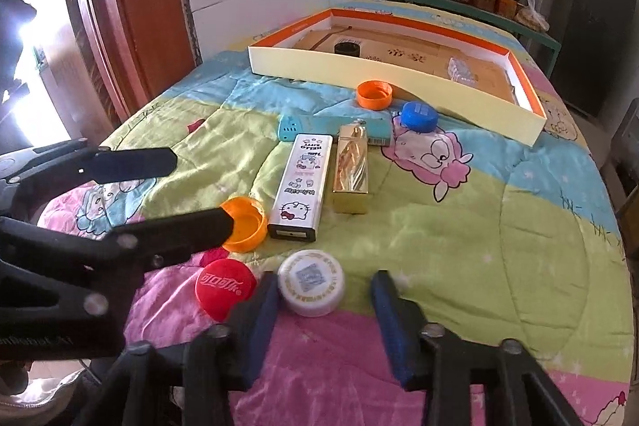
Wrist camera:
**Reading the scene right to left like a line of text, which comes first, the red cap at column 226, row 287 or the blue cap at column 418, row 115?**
The blue cap

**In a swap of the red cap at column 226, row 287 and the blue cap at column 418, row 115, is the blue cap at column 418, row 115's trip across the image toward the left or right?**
Left

